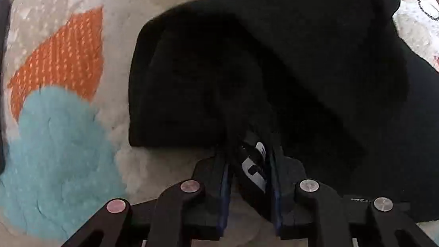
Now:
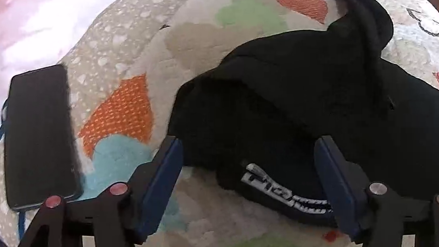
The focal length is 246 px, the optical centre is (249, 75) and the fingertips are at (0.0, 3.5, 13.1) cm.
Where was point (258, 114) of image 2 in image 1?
[250, 68]
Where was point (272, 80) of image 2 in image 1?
[272, 25]
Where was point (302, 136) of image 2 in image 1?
[299, 103]
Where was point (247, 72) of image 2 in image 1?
[238, 8]
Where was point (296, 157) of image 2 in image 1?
[287, 132]
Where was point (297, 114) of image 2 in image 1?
[300, 68]
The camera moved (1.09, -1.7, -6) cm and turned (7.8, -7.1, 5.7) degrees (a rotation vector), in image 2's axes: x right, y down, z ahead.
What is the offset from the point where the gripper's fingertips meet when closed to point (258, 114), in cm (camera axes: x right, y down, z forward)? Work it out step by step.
In image 1: (250, 68)
Lens distortion: small
Without the rotation = (250, 68) rotated by (-7.8, 7.1, -5.7) degrees = (282, 100)
Shift in x = 282 - 258 = 24 px
Pixels from centre = 282 - 249 = 33 px
Depth = (focal length · move right - pixels from centre · move ahead) / shift = (246 · 1.09 - 33 · (-6)) / 24 = (268.14 - (-198)) / 24 = 466.14 / 24 = 19.4 cm
Right of the camera = (x - centre x) · depth / focal length = (258 - 249) · 19.4 / 246 = 0.7 cm
Down from the camera = (y - centre y) · depth / focal length = (114 - 75) · 19.4 / 246 = 3.1 cm
Offset = (right, down, depth) - fingertips = (0.7, 3.1, 19.4) - (0.0, 3.5, 13.1) = (0.7, -0.4, 6.3) cm
Between the fingers? no
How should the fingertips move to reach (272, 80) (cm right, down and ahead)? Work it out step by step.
In image 1: (272, 25)
Lens distortion: small
Without the rotation = (272, 25) rotated by (-7.8, 7.1, -5.7) degrees = (299, 55)
Shift in x = 299 - 272 = 27 px
Pixels from centre = 299 - 249 = 50 px
Depth = (focal length · move right - pixels from centre · move ahead) / shift = (246 · 1.09 - 50 · (-6)) / 27 = (268.14 - (-300)) / 27 = 568.14 / 27 = 21.0 cm
Right of the camera = (x - centre x) · depth / focal length = (272 - 249) · 21.0 / 246 = 2.0 cm
Down from the camera = (y - centre y) · depth / focal length = (80 - 75) · 21.0 / 246 = 0.4 cm
Offset = (right, down, depth) - fingertips = (2.0, 0.4, 21.0) - (0.0, 3.5, 13.1) = (2.0, -3.1, 7.9) cm
Between the fingers? no
